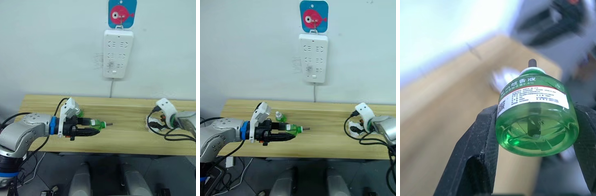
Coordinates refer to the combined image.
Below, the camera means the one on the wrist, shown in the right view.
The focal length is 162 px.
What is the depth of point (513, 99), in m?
0.075
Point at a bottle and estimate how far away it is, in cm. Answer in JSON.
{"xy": [534, 113], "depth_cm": 6.8}
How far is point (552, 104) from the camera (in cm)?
6.9
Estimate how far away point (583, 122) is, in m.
0.073
